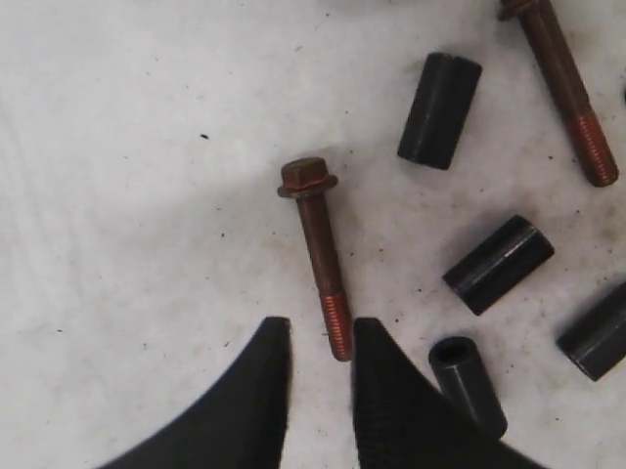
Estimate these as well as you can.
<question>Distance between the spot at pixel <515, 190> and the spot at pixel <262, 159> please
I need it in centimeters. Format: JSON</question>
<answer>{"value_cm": 9.0}</answer>
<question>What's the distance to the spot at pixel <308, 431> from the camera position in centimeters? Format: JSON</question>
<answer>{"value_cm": 18.9}</answer>
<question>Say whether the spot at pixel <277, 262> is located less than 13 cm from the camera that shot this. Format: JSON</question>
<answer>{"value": false}</answer>
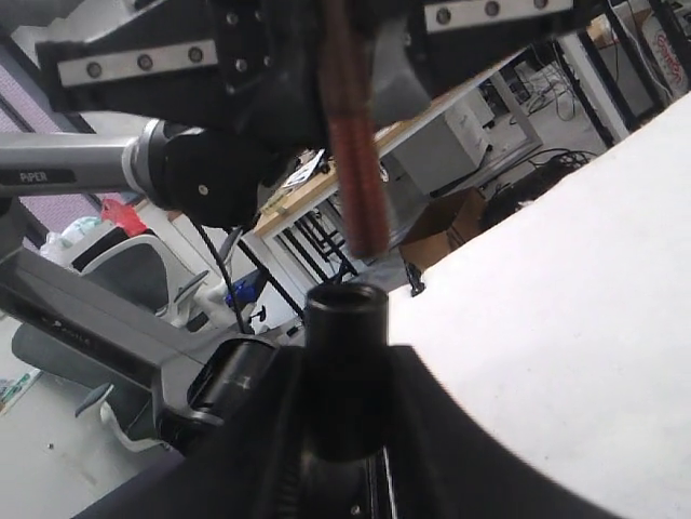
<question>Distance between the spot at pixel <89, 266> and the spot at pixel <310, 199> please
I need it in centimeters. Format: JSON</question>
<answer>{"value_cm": 128.3}</answer>
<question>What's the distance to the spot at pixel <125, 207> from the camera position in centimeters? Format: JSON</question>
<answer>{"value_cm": 335.9}</answer>
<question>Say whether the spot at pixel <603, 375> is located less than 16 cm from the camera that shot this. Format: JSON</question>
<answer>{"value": false}</answer>
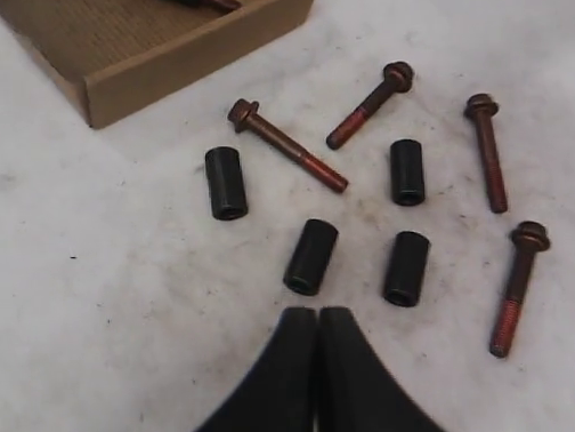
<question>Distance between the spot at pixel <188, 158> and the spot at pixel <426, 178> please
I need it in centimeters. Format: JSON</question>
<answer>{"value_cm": 13.0}</answer>
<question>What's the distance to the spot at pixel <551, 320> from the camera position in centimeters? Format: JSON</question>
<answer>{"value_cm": 28.8}</answer>
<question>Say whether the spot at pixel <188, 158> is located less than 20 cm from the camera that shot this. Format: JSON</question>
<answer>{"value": false}</answer>
